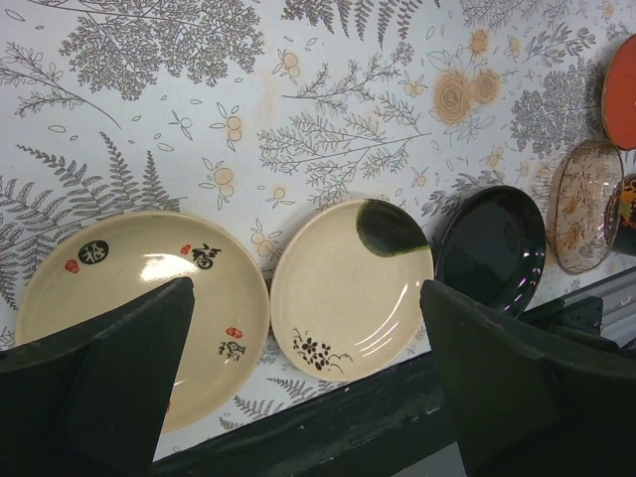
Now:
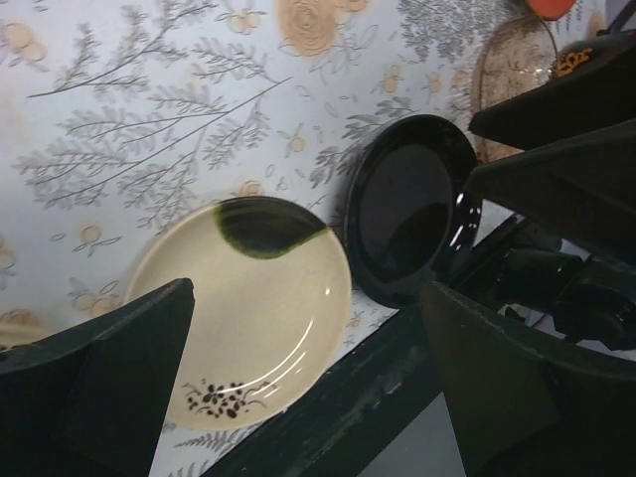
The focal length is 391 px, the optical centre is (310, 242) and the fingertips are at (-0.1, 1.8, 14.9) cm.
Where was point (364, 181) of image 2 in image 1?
[456, 223]
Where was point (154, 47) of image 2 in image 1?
[357, 88]
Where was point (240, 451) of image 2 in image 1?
[306, 409]
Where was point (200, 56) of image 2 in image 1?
[381, 102]
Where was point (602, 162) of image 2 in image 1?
out of view
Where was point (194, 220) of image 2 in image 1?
[343, 207]
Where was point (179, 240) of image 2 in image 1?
[329, 219]
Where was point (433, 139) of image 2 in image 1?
[515, 208]
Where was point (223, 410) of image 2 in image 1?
[313, 361]
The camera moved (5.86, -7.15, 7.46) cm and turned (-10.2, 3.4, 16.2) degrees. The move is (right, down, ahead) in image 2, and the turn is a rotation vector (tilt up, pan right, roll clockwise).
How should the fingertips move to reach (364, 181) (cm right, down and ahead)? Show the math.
Same point in image 1: (456, 223)
Lens distortion: small
Corrected for the turn = (456, 223) rotated by (10.2, -3.4, -16.2) degrees = (414, 116)
Parallax in y = 116 - 181 = -65 px
Pixels from centre = 116 - 242 = -126 px
Depth = (focal length × move down - pixels from centre × move ahead) / parallax = (391 × (-7.15) - (-126) × 7.46) / (-65) = (-2795.65 - (-939.96)) / (-65) = -1855.69 / (-65) = 28.5 cm
Right of the camera = (x - centre x) × depth / focal length = (364 - 310) × 28.5 / 391 = 3.9 cm
Down from the camera = (y - centre y) × depth / focal length = (181 - 242) × 28.5 / 391 = -4.4 cm
Offset = (right, down, depth) - fingertips = (3.9, -4.4, 28.5) - (-0.1, 1.8, 14.9) = (4.0, -6.2, 13.6) cm
If I closed now, would that point be between the fingertips? no
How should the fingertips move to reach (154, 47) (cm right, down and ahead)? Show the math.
Same point in image 1: (357, 88)
Lens distortion: small
Corrected for the turn = (357, 88) rotated by (10.2, -3.4, -16.2) degrees = (278, -3)
Parallax in x = 278 - 154 = 124 px
Pixels from centre = 278 - 310 = -32 px
Depth = (focal length × move right - pixels from centre × move ahead) / parallax = (391 × 5.86 - (-32) × 7.46) / 124 = (2291.26 - (-238.72)) / 124 = 2529.98 / 124 = 20.4 cm
Right of the camera = (x - centre x) × depth / focal length = (154 - 310) × 20.4 / 391 = -8.1 cm
Down from the camera = (y - centre y) × depth / focal length = (47 - 242) × 20.4 / 391 = -10.2 cm
Offset = (right, down, depth) - fingertips = (-8.1, -10.2, 20.4) - (-0.1, 1.8, 14.9) = (-8.0, -12.0, 5.5) cm
If I closed now, would that point be between the fingertips? no
